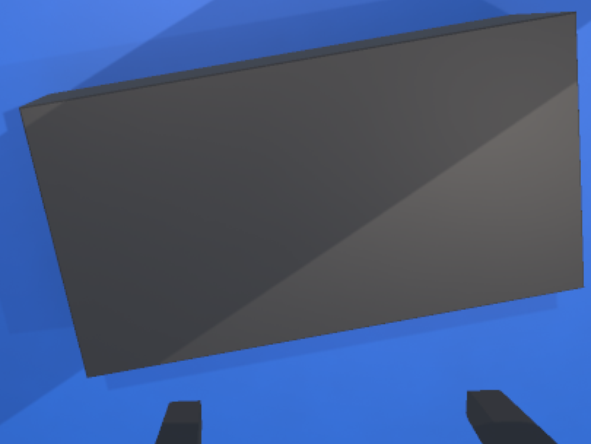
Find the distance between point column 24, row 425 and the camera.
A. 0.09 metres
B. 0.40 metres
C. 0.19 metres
B

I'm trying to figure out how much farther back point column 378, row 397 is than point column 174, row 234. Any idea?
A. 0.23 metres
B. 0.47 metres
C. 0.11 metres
C

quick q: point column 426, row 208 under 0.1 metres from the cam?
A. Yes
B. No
B

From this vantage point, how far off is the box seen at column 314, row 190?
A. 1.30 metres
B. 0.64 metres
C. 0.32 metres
C

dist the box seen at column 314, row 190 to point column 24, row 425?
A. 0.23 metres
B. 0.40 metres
A

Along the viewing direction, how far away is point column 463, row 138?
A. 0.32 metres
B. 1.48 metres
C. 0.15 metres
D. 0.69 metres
A

